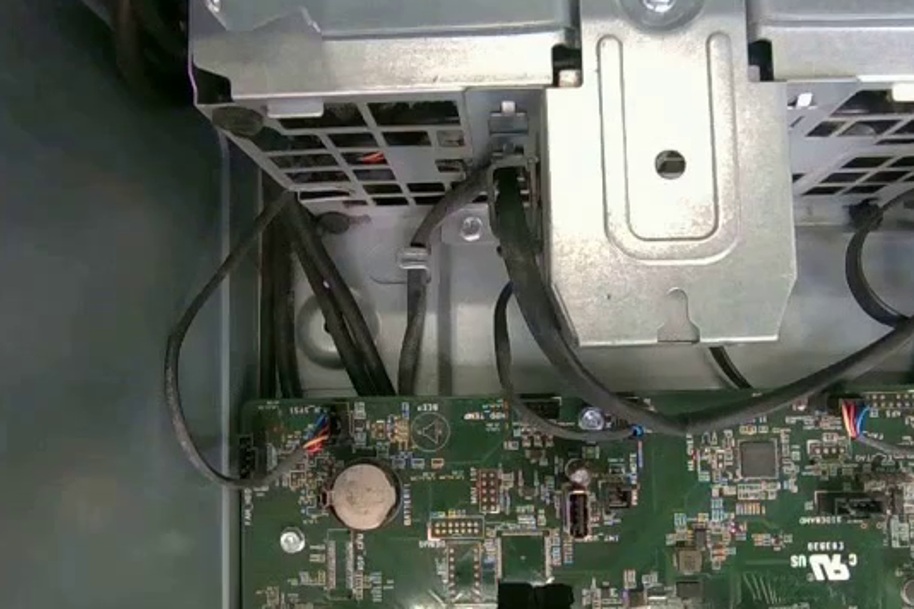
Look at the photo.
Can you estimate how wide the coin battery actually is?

2.0 centimeters.

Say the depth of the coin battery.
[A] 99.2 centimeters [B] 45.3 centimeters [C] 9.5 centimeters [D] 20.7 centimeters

D

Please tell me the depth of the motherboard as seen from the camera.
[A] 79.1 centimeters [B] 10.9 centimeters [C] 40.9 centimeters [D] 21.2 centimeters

D

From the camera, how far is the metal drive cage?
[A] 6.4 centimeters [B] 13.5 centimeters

B

